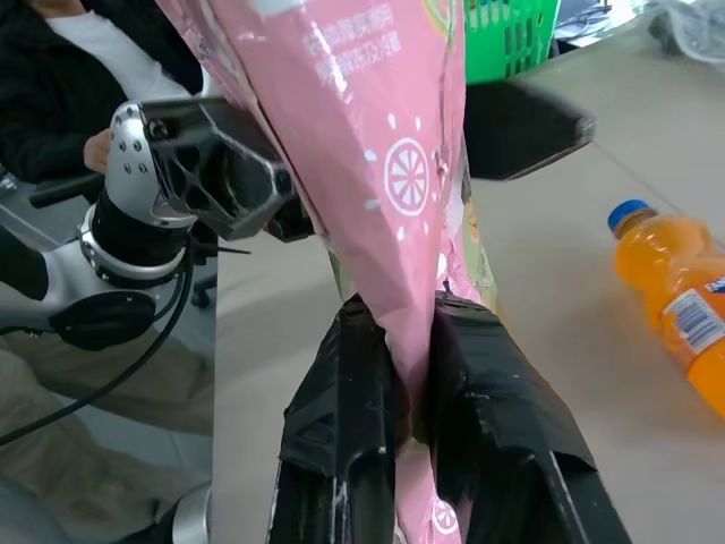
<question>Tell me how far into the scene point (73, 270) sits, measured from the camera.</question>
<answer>29 cm</answer>
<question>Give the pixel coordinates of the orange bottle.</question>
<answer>(676, 308)</answer>
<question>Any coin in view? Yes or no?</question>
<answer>No</answer>
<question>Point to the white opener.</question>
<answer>I can't answer that: there isn't a white opener in the photo.</answer>
